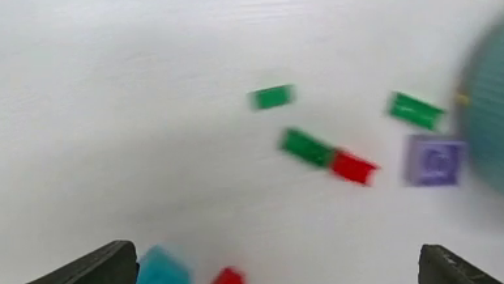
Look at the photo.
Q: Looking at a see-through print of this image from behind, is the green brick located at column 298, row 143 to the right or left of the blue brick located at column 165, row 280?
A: left
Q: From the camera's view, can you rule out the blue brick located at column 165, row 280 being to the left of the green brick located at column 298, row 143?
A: no
